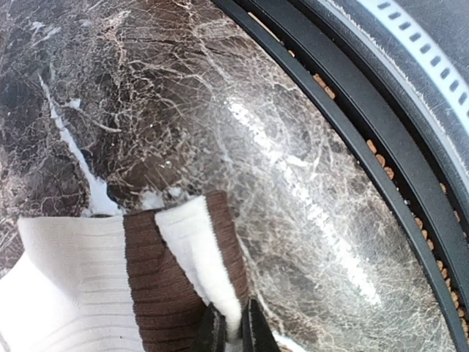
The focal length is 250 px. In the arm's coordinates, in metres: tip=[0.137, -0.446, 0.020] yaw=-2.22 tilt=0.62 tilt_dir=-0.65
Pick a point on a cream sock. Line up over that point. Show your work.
Cream sock: at (69, 268)
Going straight down, the gripper lands at: (234, 310)
Error right in the picture ≈ -0.077 m
Error up in the picture ≈ 0.013 m
Picture right, in the arm's axes = (cos(yaw), sin(yaw)) = (cos(-2.22), sin(-2.22)) = (-0.605, -0.797)
Picture up, in the arm's axes = (-sin(yaw), cos(yaw)) = (0.797, -0.605)
Move = error right × picture right + error up × picture up = -0.077 × (-0.605, -0.797) + 0.013 × (0.797, -0.605) = (0.057, 0.054) m
New position = tip + move = (0.137, -0.446) + (0.057, 0.054) = (0.194, -0.392) m
Distance to move = √(0.057² + 0.054²) = 0.079 m
Already lined up (within 0.02 m)? 0.079 ≥ 0.02, so no
